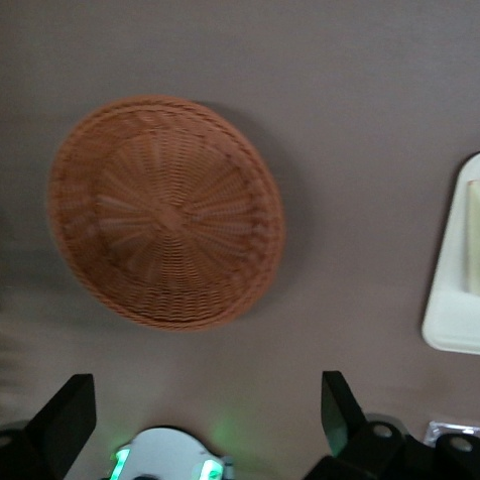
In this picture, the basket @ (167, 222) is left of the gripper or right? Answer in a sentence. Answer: Relative to my fingers, the basket @ (167, 222) is on my left.
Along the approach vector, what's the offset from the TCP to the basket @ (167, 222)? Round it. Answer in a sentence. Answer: Looking down the gripper's axis, the fingertips are behind the basket @ (167, 222) by 36 centimeters.
